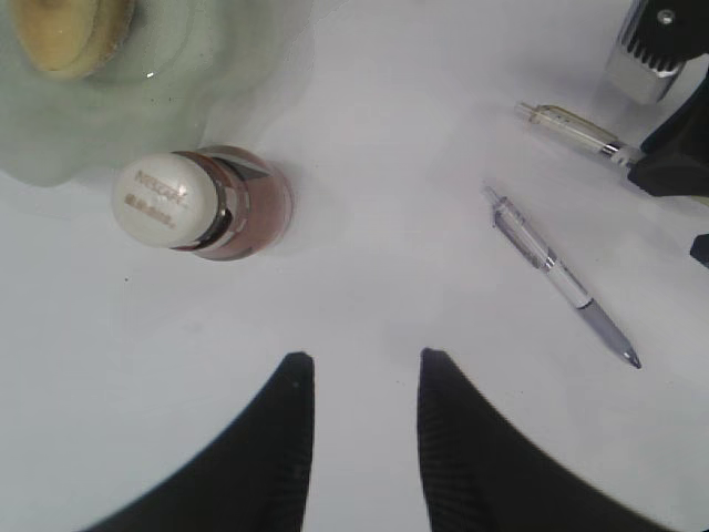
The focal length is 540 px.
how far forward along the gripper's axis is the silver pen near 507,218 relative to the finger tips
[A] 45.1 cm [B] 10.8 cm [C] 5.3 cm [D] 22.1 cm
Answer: [D] 22.1 cm
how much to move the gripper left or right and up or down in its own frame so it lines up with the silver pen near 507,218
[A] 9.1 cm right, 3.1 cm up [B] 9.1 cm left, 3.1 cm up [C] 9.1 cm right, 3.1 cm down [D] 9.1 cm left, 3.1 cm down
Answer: [C] 9.1 cm right, 3.1 cm down
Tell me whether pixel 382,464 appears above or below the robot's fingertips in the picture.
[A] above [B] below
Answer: [B] below
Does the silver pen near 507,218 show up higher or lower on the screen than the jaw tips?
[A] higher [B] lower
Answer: [A] higher
